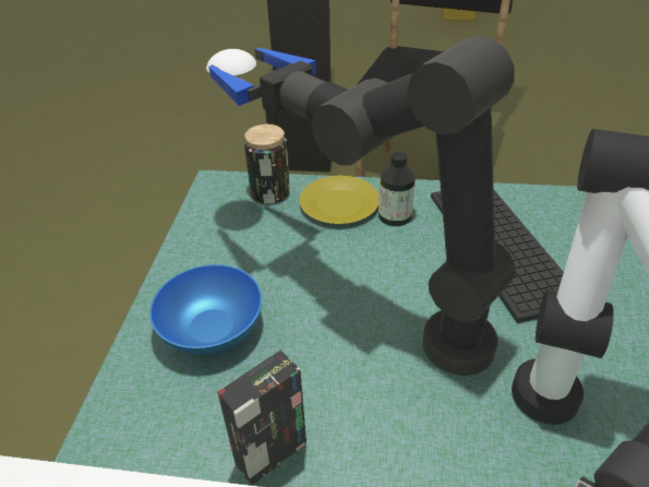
the bottle at (396,191) behind the point at (555,348) (depth):
34.1 cm
lens-to-jar at (267,164) distance:
113.1 cm
closer to camera (the box at (264,415) vs the point at (541,286)):
The box at (264,415)
the plate at (339,199) camera distance:
120.4 cm
the plate at (339,199) / the point at (217,311) distance:
37.9 cm
